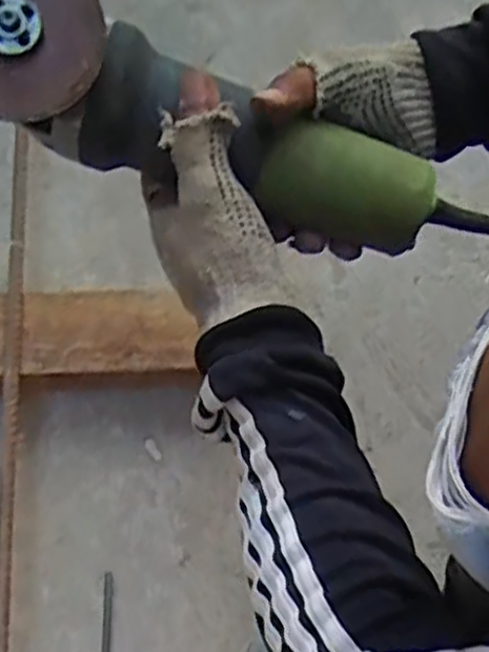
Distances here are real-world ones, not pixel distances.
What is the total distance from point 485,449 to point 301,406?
152 millimetres

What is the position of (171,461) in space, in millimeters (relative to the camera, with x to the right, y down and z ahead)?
(-62, 116, 665)

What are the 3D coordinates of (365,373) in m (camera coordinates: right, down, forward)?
(0.108, 0.043, 0.696)

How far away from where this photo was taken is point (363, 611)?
11.58 inches

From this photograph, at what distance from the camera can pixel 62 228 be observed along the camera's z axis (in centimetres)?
73.9

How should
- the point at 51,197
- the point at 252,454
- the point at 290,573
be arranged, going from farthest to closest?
the point at 51,197
the point at 252,454
the point at 290,573

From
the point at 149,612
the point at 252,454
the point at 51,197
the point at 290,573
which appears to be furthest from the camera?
the point at 51,197

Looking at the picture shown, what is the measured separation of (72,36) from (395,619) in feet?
1.03

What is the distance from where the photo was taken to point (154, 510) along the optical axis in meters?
0.66

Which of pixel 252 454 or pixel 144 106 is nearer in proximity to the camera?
pixel 252 454

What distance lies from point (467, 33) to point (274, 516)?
0.32 metres

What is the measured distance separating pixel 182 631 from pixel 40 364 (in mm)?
247

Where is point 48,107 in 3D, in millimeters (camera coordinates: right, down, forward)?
(-98, -109, 405)

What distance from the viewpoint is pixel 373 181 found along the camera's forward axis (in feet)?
1.49

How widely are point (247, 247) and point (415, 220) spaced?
0.365 ft

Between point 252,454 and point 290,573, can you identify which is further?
point 252,454

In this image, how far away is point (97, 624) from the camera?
0.62 meters

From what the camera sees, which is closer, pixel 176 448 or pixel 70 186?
pixel 176 448

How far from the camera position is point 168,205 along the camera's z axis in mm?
458

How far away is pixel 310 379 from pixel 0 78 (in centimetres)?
21.5

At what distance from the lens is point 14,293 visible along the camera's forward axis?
0.66 meters

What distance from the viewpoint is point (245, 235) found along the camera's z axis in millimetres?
413

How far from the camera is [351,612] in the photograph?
11.58 inches
